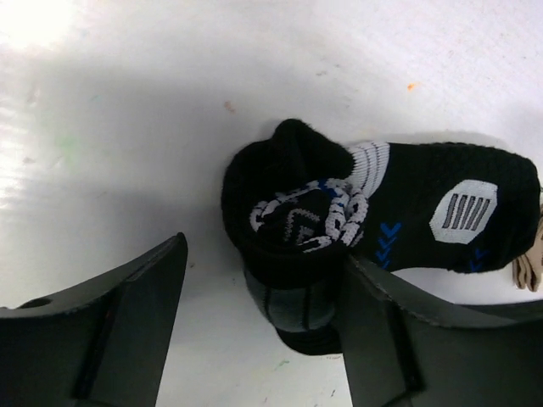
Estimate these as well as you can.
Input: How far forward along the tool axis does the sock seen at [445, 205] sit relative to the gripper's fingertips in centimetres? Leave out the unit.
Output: 5.0
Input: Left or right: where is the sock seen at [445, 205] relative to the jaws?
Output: right
